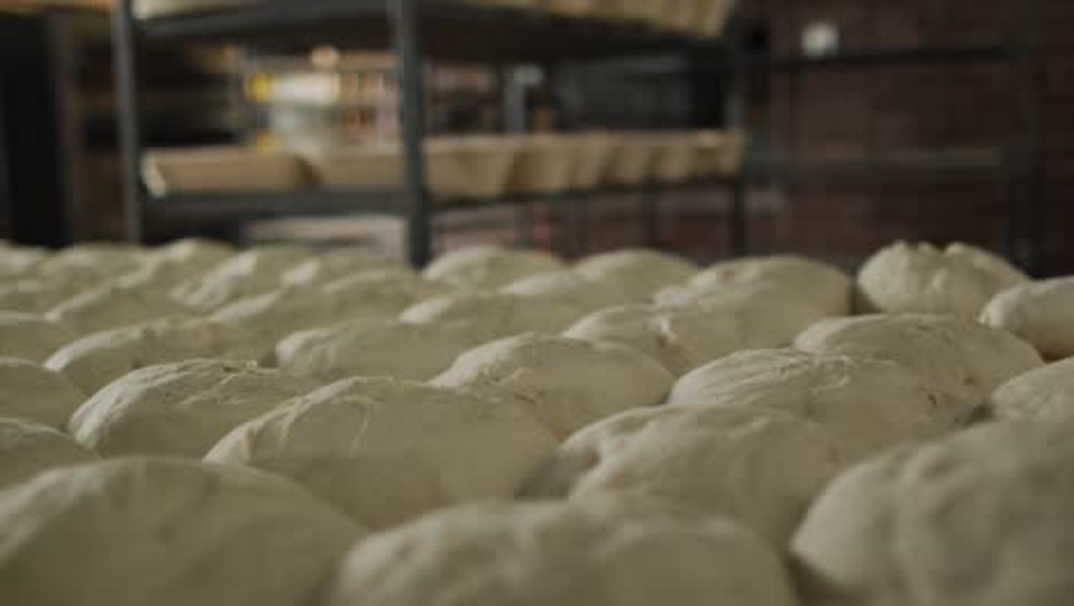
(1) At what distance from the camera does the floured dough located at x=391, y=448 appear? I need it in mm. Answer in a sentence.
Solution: I'd say 924 mm.
